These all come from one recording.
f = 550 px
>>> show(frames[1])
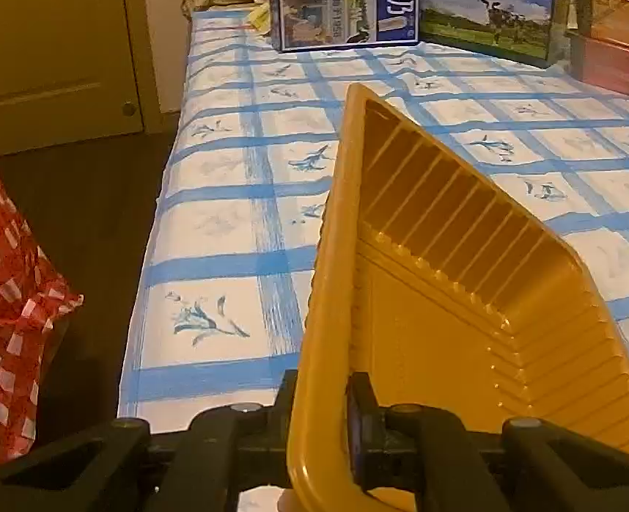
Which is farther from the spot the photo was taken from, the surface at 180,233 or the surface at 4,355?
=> surface at 4,355
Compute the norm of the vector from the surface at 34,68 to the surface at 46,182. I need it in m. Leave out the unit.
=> 0.462
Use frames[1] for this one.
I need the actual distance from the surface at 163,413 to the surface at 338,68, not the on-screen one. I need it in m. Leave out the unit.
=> 0.711
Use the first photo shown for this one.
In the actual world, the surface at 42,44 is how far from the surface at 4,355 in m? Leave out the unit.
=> 1.478
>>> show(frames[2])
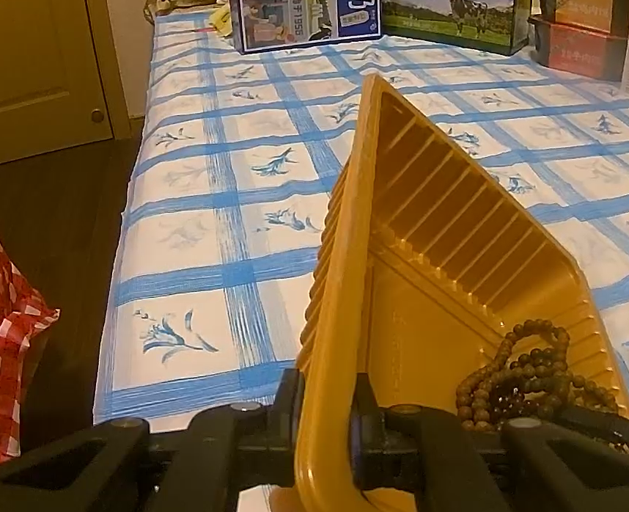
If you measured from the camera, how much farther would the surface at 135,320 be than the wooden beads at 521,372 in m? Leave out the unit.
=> 0.114
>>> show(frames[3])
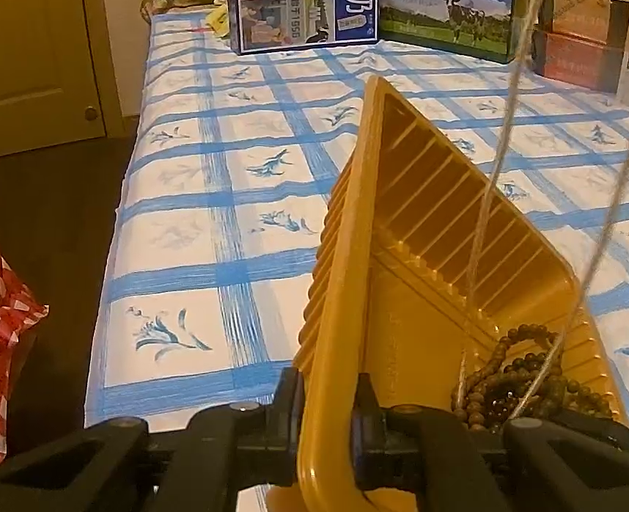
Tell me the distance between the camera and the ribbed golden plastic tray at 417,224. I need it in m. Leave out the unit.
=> 0.341
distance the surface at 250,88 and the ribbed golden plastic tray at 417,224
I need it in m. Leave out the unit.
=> 0.543
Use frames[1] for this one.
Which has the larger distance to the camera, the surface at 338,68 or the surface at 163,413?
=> surface at 338,68
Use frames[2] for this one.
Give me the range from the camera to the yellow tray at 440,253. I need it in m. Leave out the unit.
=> 0.356
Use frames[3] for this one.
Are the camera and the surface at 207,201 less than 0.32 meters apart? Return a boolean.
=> false
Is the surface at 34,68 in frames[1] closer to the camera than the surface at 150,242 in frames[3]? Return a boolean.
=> false
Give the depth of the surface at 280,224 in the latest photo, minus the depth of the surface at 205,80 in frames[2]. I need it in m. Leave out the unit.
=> -0.357
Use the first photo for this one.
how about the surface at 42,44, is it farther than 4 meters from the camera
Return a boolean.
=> false
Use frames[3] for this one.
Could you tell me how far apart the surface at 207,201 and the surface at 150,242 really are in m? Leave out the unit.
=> 0.082
